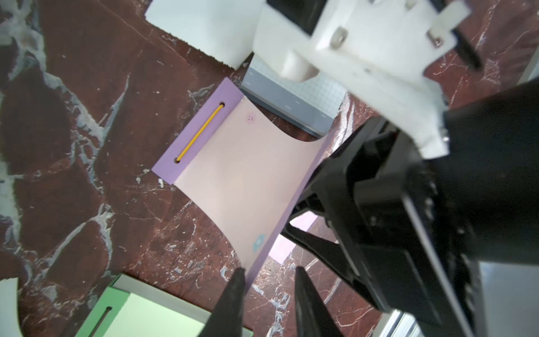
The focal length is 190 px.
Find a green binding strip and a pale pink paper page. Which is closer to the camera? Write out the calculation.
Green binding strip: at (113, 298), depth: about 15.5 cm
Pale pink paper page: at (283, 246), depth: about 20.2 cm
Comparison: 15.5 < 20.2
Closer to the camera: green binding strip
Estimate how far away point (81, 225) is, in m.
0.159
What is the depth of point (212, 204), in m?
0.178
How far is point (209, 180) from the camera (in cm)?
17.2
